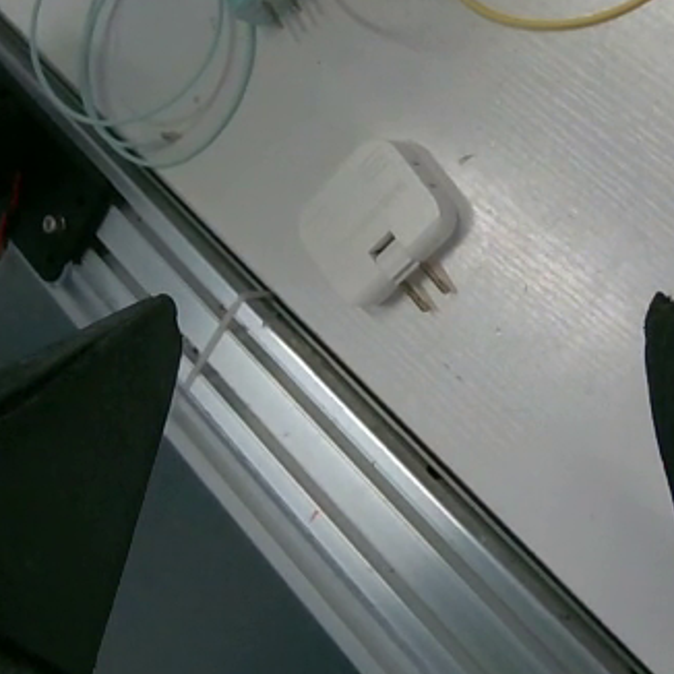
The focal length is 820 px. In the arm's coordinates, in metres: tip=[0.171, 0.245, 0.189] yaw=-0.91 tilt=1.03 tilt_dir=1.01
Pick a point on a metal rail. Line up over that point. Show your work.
Metal rail: pixel (317, 470)
Going straight down, the gripper lands at: (666, 293)
Gap right in the image: about -0.162 m
Gap up in the image: about -0.083 m
Image right, in the arm's axes = (cos(yaw), sin(yaw)) = (cos(-0.91), sin(-0.91)) = (0.614, -0.790)
Image up, in the arm's axes = (-sin(yaw), cos(yaw)) = (0.790, 0.614)
Move = gap right * image right + gap up * image up = -0.162 * (0.614, -0.790) + (-0.083) * (0.790, 0.614) = (-0.165, 0.077) m
New position = tip + move = (0.171, 0.245) + (-0.165, 0.077) = (0.006, 0.322) m
Distance to move = sqrt((-0.165)^2 + 0.077^2) = 0.182 m
Already lined up (within 0.02 m)? 0.182 >= 0.02, so no
